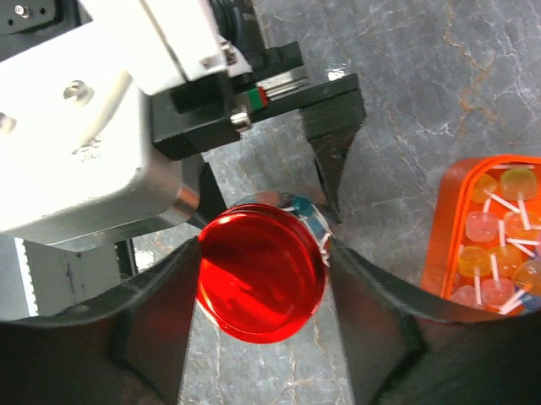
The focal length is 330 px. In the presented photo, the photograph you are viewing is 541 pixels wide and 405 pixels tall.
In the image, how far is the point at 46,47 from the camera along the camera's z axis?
0.072 meters

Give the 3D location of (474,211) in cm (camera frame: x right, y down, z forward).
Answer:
(14.7, 0.6, 23.5)

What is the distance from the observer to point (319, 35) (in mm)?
255

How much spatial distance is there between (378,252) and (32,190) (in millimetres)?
240

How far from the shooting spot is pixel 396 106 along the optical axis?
0.808ft

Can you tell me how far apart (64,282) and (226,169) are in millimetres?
218

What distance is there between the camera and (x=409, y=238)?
25.4cm

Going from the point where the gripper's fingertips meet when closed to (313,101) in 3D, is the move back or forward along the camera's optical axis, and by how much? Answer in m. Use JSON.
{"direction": "back", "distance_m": 0.040}

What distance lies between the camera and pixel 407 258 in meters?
0.255

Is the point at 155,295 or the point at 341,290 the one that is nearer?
the point at 155,295

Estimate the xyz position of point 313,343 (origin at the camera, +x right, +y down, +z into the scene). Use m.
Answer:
(0.038, 0.121, 0.283)

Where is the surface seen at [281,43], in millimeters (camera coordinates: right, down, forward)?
(10, -128, 263)

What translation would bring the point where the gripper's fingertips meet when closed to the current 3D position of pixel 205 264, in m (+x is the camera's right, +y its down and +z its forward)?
(-0.028, 0.008, 0.005)

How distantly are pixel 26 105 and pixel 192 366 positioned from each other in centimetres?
30.8

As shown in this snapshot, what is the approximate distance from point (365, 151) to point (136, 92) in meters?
0.216

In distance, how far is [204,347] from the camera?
31.1 centimetres

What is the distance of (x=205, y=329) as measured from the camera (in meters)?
0.309

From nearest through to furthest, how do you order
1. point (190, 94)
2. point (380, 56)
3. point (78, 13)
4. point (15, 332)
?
point (15, 332)
point (190, 94)
point (380, 56)
point (78, 13)

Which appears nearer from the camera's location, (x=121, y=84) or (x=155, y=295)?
(x=121, y=84)

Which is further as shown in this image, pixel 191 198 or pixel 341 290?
pixel 341 290

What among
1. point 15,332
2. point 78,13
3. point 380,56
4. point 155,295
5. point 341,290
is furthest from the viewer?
point 78,13

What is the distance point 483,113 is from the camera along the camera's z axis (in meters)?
0.232

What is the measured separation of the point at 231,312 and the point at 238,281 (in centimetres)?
1.6

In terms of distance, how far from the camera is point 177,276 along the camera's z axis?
0.114 m

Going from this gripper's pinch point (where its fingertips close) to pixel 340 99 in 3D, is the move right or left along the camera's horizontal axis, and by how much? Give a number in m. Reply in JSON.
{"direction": "right", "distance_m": 0.025}

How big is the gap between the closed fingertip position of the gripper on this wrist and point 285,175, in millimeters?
133

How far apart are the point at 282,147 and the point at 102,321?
22.2 centimetres
